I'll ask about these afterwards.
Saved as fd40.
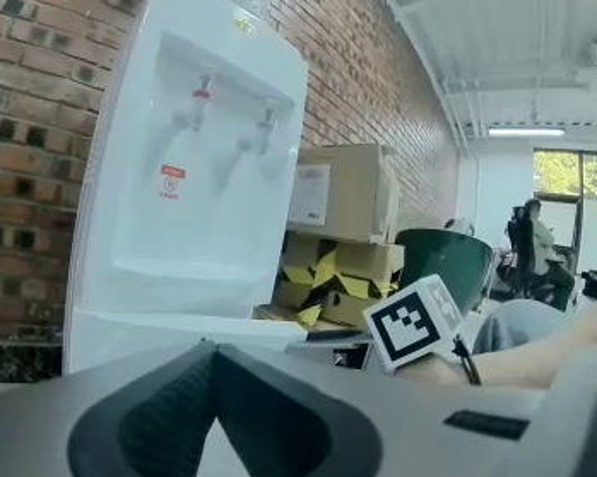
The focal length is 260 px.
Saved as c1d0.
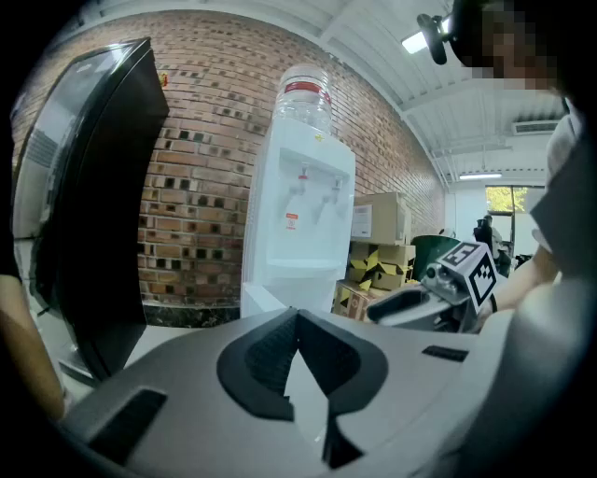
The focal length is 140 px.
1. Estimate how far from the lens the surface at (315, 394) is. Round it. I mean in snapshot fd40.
roughly 0.07 m
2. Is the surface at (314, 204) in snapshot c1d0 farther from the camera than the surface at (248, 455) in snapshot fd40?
yes
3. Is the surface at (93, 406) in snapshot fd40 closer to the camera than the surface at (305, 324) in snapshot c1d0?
yes
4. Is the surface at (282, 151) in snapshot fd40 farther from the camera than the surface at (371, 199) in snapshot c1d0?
no
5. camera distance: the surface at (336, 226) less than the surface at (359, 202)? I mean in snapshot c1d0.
yes
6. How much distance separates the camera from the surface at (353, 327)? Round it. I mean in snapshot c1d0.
roughly 0.07 m
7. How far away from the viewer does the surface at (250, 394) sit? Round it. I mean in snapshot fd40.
roughly 0.08 m
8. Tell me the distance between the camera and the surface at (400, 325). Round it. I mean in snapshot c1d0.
roughly 0.14 m
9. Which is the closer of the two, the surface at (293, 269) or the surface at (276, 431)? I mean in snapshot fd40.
the surface at (276, 431)
